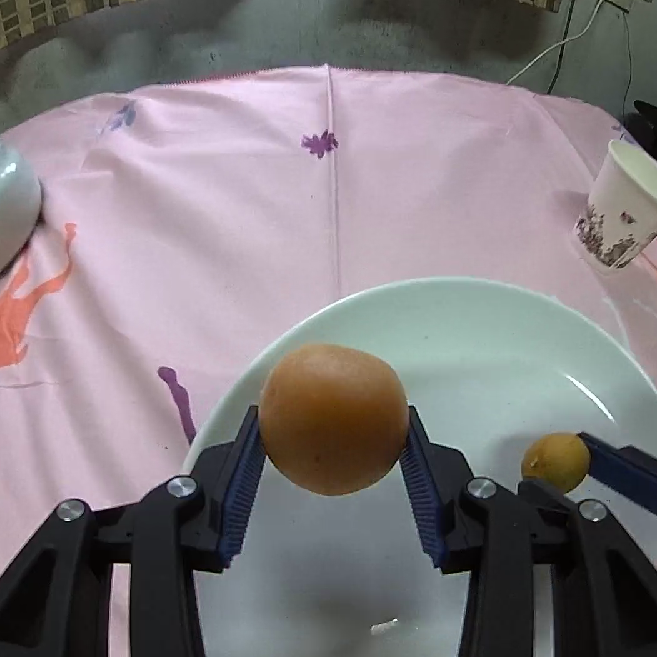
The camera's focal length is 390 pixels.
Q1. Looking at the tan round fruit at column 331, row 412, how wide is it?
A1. about 0.040 m

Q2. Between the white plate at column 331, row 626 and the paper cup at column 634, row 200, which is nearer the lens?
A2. the white plate

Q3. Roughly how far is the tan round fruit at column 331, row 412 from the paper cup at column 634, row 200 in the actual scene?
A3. about 0.231 m

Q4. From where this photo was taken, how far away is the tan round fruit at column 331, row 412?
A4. about 0.092 m

